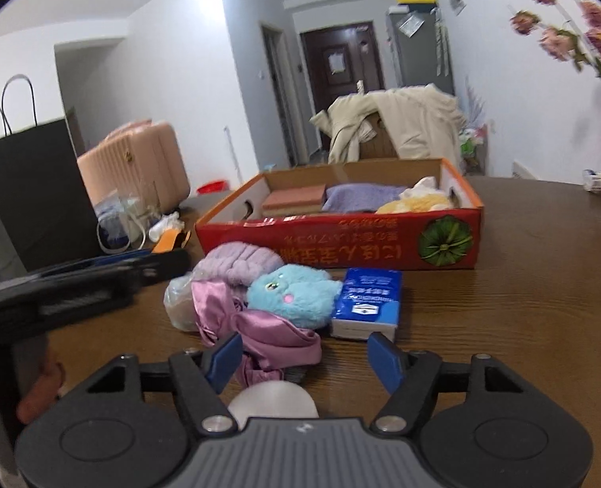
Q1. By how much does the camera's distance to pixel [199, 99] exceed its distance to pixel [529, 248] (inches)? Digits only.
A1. 92.9

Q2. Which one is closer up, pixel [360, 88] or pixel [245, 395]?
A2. pixel [245, 395]

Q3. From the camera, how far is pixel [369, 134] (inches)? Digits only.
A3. 41.4

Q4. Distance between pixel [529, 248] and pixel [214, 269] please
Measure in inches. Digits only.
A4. 14.9

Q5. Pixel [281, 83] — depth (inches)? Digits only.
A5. 140.0

